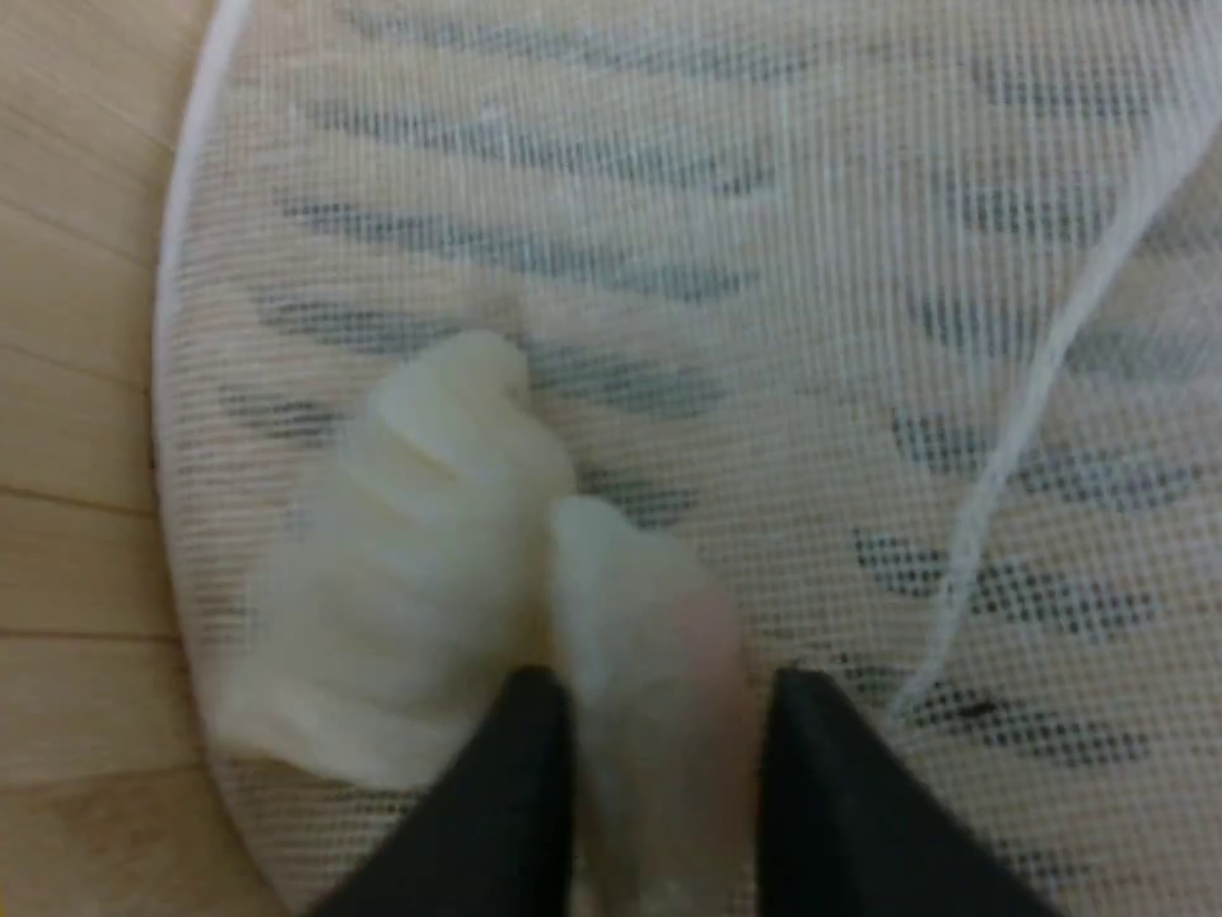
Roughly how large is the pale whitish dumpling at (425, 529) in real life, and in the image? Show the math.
Real span ≈ 5.0 cm
Edge pixels: (347, 779), (488, 333)
Apparent span = √((488 - 347)² + (779 - 333)²) = 468 px
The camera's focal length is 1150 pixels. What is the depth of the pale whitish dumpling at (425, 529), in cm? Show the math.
Depth = focal length · real span / apparent span = 1150 · 5.0 / 468 = 12.3 cm
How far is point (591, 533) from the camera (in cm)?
11.8
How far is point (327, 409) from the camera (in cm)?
13.5
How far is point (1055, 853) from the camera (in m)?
0.111
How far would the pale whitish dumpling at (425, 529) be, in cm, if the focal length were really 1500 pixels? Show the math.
Depth = focal length · real span / apparent span = 1500 · 5.0 / 468 = 16.0 cm
